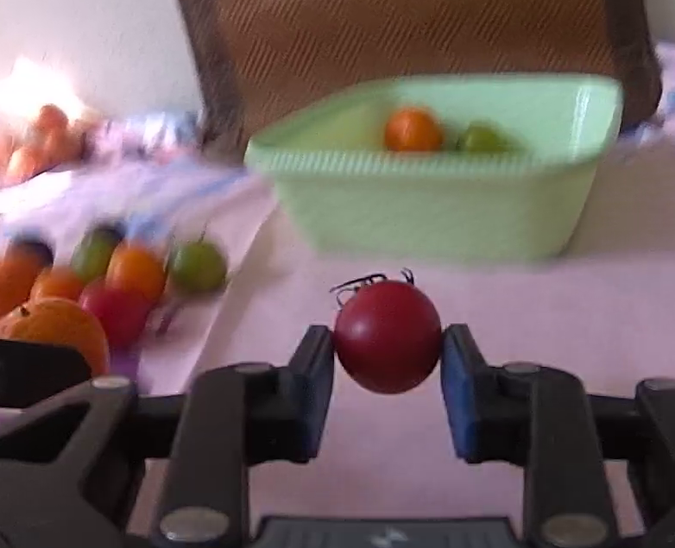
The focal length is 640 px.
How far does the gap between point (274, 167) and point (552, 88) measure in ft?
0.615

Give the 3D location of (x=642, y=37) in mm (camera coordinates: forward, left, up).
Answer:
(453, -246, 186)

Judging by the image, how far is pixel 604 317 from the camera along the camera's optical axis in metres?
0.229

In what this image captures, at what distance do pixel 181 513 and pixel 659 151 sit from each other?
39.3cm

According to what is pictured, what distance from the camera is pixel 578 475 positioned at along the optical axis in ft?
0.223

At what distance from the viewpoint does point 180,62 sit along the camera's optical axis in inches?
21.69

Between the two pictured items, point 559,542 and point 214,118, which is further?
point 214,118

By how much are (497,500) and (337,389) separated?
73 mm

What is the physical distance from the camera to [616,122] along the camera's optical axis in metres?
0.271

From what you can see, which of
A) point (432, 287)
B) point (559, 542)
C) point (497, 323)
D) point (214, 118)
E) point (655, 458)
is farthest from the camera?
point (214, 118)

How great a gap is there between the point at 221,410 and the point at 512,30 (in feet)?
1.519

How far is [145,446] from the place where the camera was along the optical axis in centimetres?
9.2

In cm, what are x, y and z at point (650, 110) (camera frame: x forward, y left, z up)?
(43.6, -23.7, 11.9)

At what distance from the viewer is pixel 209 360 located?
0.243m

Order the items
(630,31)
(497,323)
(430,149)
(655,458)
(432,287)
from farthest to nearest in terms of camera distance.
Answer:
1. (630,31)
2. (430,149)
3. (432,287)
4. (497,323)
5. (655,458)

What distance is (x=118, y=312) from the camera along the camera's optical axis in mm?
251

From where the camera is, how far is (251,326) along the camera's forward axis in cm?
26.2

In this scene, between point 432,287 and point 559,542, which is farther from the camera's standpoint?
point 432,287

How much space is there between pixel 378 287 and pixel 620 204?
0.218 metres

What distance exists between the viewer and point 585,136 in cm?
34.1

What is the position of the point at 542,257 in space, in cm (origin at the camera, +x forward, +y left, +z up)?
(26.7, -8.8, 0.6)

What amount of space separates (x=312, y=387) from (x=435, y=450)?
3.65 inches

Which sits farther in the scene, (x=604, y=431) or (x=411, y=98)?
(x=411, y=98)
